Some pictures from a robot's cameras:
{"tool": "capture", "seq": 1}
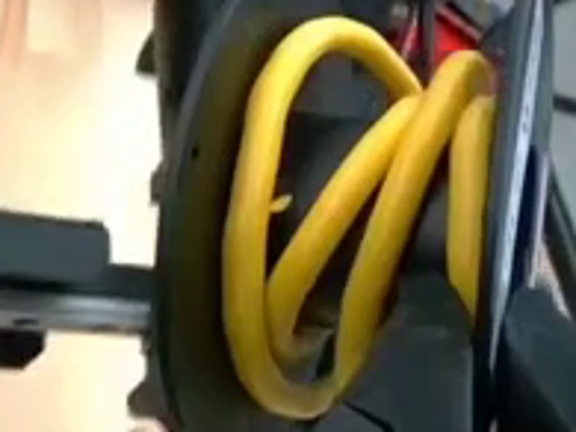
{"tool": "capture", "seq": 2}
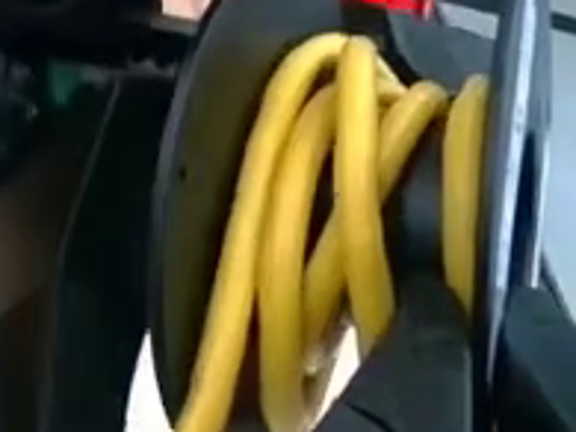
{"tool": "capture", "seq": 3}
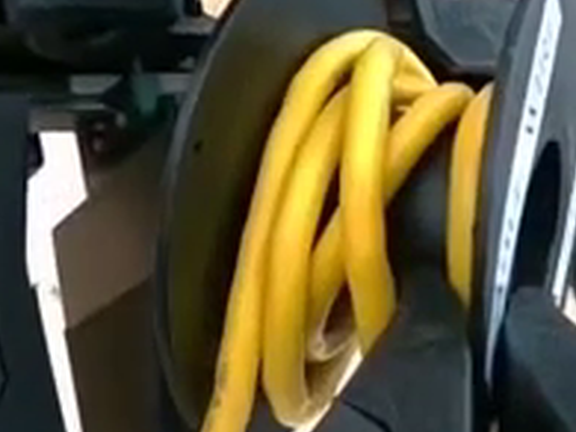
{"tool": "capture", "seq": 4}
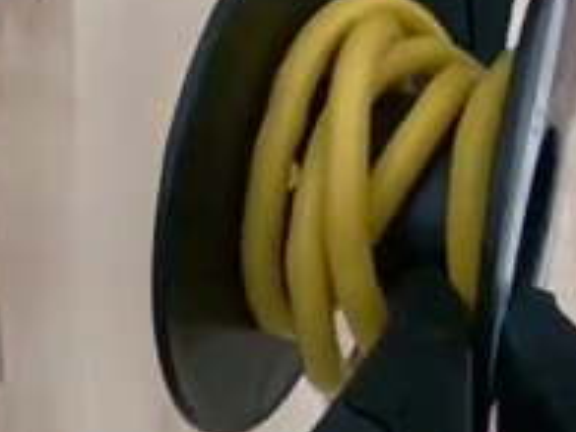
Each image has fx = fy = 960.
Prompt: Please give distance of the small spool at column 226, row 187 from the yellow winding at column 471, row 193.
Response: 32 mm

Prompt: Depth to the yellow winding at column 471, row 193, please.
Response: 109 mm

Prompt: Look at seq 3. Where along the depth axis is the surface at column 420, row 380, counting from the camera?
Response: 80 mm

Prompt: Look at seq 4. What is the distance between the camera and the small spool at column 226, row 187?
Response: 123 mm

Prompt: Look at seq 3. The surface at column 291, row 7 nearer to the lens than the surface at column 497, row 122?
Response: no

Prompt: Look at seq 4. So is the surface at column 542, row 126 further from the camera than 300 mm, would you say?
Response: no

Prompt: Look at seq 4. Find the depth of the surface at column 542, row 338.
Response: 89 mm

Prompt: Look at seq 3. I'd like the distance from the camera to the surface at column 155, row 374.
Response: 141 mm

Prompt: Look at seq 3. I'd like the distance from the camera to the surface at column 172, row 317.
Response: 124 mm

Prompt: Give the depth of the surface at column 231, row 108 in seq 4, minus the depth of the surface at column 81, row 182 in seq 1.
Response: -435 mm

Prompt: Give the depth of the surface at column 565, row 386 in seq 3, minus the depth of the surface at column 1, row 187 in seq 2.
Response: -65 mm

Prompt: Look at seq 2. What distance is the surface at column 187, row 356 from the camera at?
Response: 124 mm

